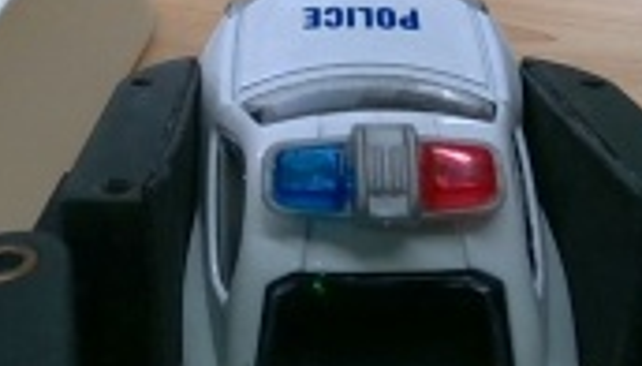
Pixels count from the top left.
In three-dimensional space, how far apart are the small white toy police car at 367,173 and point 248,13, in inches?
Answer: 1.2 inches
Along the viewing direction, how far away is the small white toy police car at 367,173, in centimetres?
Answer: 7.8 centimetres
